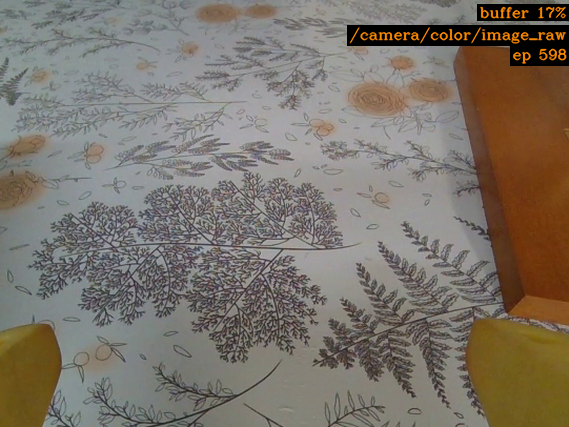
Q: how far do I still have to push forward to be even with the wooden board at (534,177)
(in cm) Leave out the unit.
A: 12.8
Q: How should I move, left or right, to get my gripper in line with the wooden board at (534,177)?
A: right
